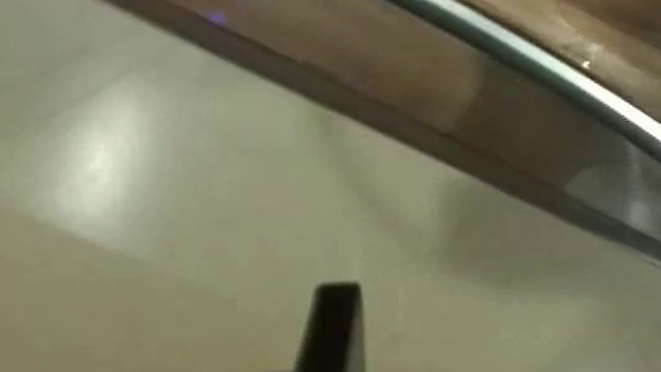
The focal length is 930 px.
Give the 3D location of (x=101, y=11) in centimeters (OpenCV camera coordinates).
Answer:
(-7.7, -5.9, 33.4)

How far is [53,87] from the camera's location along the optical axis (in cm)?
33.9

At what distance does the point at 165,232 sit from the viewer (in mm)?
318

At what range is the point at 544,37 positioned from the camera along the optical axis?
120.0 cm

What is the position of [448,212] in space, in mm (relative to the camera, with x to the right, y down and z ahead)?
(44, 10, 341)

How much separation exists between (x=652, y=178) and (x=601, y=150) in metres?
0.033

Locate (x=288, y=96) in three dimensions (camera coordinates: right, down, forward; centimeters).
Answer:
(-1.4, -3.1, 33.2)

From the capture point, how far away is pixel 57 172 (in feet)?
1.057

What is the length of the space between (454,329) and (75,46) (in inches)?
6.52

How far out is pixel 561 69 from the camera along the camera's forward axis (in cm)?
42.7

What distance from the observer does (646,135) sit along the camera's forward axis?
442mm

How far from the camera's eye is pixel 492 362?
0.322 metres

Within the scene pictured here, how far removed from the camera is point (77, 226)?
1.011ft

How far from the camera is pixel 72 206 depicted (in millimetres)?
314
